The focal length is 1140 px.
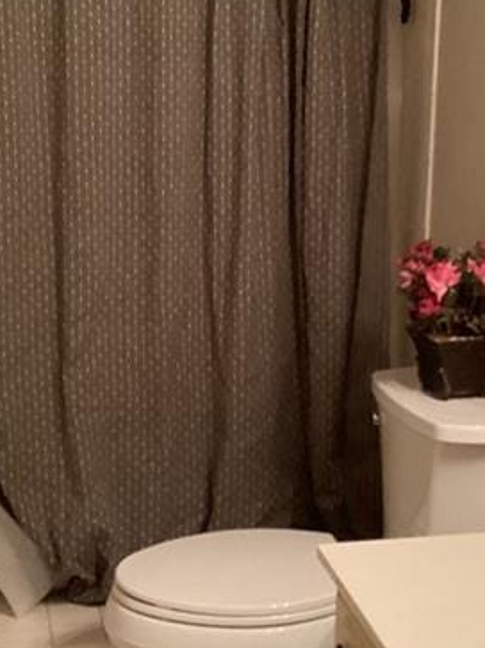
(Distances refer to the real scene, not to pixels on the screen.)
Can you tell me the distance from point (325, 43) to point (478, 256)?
2.09ft

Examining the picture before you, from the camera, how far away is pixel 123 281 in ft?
7.91

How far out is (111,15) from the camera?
90.7 inches

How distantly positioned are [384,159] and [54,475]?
38.8 inches

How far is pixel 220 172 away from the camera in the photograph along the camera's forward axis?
2404 mm

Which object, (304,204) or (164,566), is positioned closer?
(164,566)

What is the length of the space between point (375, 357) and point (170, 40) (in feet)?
2.71

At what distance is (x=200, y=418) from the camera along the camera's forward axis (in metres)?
2.52

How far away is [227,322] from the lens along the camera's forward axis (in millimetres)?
2473

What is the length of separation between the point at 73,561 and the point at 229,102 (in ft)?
3.40

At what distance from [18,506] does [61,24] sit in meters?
1.00

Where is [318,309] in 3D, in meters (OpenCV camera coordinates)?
(0.17, -0.03, 2.50)

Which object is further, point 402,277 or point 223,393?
point 223,393

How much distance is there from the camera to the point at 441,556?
1.45 m

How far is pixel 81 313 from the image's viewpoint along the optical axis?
2.40m

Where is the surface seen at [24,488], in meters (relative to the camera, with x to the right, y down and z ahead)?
(-0.46, 0.35, 2.45)

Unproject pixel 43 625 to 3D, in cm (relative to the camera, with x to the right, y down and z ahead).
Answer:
(-42, 64, 244)

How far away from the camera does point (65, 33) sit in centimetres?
229

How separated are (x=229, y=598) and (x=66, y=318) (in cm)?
72

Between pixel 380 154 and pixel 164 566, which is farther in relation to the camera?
pixel 380 154

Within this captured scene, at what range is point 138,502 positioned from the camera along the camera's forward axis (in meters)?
2.52
